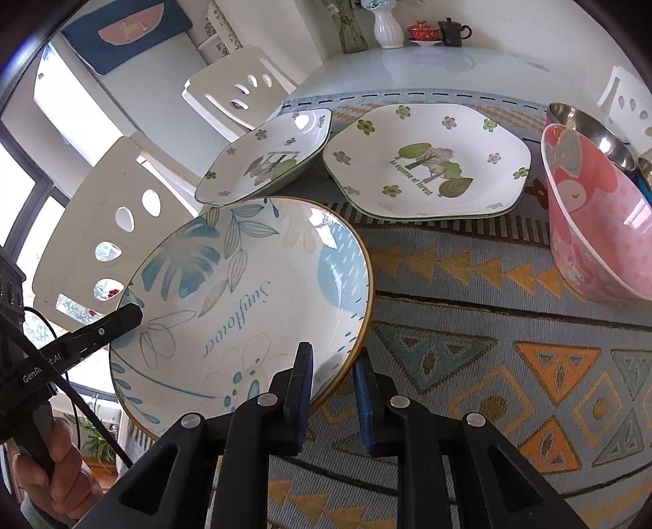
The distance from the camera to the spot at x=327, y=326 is 0.148 m.
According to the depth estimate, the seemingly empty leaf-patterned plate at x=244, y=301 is 0.176 m from the camera.
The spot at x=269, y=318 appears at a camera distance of 0.164 m.
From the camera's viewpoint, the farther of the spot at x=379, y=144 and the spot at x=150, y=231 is the spot at x=150, y=231.
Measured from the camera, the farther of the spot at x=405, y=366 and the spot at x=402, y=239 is the spot at x=402, y=239.
